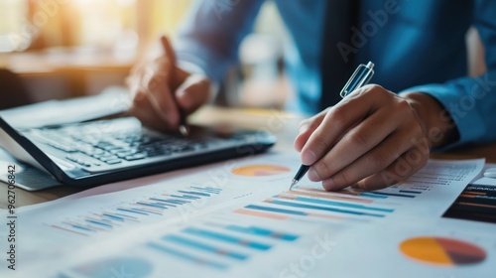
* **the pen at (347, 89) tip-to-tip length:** 13.5 centimetres.
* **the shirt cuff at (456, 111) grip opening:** 7.0 centimetres.
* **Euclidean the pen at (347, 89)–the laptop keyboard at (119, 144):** 24.6 centimetres.
